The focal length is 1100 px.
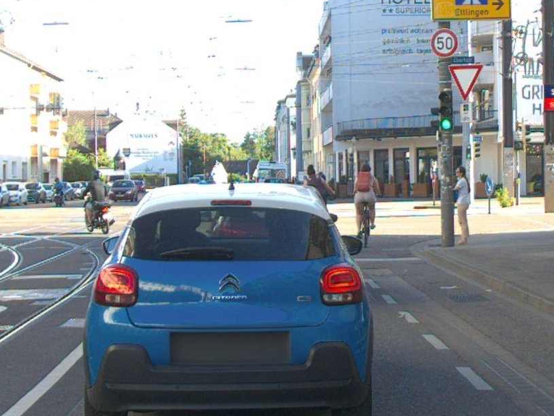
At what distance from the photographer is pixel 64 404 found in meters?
7.69

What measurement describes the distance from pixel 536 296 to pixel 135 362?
8.27 m

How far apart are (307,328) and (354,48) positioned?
68.5m

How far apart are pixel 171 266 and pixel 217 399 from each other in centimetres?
74

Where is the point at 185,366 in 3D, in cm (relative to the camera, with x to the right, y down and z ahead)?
(-50, 82, 605)

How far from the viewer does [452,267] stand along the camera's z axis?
19023mm

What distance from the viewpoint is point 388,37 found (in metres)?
73.6

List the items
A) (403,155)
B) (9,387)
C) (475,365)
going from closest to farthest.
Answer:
(9,387) < (475,365) < (403,155)

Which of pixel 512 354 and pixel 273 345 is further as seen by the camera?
pixel 512 354

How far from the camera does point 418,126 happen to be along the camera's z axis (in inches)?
2905

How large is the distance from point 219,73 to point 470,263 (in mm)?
28999

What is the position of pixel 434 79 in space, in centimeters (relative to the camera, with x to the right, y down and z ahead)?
(1064, -827, 7383)

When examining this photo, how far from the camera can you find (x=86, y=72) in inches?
1631

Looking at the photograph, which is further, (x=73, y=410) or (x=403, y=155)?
(x=403, y=155)

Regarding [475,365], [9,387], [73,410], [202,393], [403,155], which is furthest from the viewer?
[403,155]

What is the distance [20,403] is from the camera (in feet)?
25.4

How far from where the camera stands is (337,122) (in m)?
73.9

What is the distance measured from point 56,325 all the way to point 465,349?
173 inches

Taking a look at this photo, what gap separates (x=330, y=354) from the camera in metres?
6.09

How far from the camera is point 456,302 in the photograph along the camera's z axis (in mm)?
13896

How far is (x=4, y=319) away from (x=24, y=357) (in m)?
2.88

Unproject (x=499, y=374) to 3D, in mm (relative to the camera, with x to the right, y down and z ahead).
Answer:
(1803, 1286, 8873)

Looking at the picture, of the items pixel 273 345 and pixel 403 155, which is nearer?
pixel 273 345
